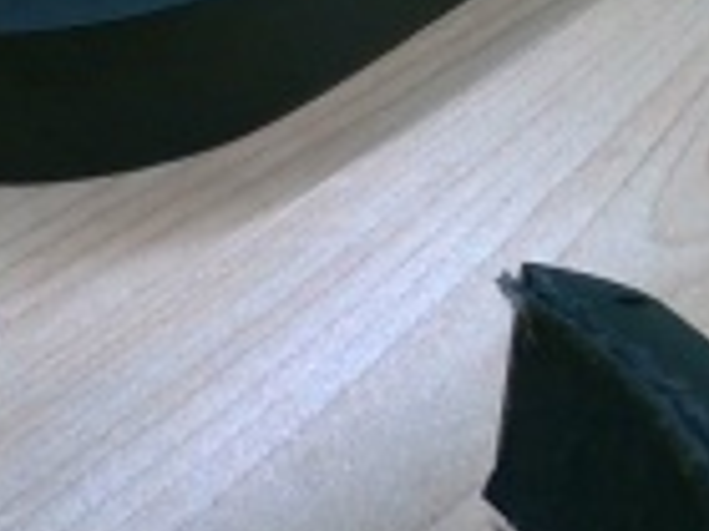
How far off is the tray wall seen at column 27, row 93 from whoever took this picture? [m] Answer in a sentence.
From the viewpoint of this photo, the tray wall seen at column 27, row 93 is 0.155 m away.
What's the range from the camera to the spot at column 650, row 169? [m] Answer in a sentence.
Seen from the camera, the spot at column 650, row 169 lies at a depth of 0.181 m.
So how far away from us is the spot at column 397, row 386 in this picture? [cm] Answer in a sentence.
The spot at column 397, row 386 lies at roughly 15.2 cm from the camera.
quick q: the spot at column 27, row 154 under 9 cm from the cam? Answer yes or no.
no
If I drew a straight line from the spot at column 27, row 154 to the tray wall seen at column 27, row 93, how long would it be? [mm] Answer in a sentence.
The 3D distance between the spot at column 27, row 154 and the tray wall seen at column 27, row 93 comes to 13 mm.
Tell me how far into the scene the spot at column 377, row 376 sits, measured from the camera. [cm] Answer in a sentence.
The spot at column 377, row 376 is at a depth of 15.3 cm.
